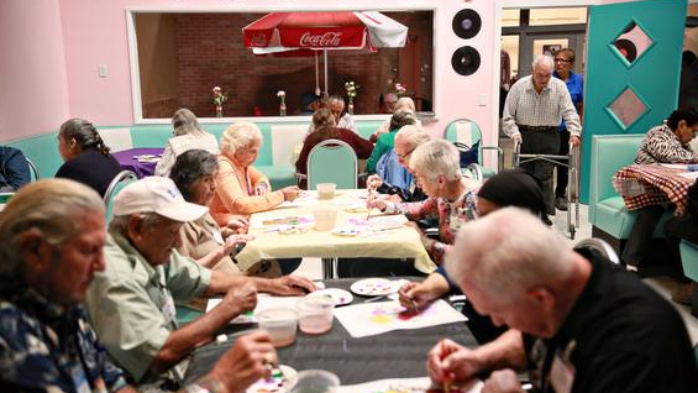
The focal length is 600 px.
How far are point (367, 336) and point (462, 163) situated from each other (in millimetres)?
4067

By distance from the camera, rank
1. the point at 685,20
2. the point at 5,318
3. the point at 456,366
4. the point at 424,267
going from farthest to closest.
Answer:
the point at 685,20 → the point at 424,267 → the point at 456,366 → the point at 5,318

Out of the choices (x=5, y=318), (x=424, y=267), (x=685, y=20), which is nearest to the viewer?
(x=5, y=318)

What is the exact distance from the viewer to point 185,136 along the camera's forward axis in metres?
4.84

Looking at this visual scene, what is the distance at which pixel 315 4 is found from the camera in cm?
719

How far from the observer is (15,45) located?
5.76m

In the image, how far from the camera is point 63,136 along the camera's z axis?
3990 millimetres

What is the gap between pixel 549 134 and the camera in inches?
252

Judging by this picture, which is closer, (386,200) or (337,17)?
(386,200)

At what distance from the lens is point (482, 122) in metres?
7.53

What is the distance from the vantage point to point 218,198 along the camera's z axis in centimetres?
347

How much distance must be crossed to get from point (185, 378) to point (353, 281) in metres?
0.81

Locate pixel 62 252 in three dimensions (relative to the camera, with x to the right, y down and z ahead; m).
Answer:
(-0.53, 0.10, 1.10)

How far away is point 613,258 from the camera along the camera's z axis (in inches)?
65.5

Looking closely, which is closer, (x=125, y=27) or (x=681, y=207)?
(x=681, y=207)

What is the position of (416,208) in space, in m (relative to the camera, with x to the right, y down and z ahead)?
(0.38, 0.07, 3.35)

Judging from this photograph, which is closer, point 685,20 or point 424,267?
point 424,267

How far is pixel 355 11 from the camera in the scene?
721cm

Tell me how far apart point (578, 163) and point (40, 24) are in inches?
247

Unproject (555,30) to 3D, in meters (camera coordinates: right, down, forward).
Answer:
(3.33, -2.69, 9.70)

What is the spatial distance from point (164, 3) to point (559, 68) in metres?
4.72

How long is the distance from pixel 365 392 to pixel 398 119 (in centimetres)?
370

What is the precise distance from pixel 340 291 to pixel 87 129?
272 cm
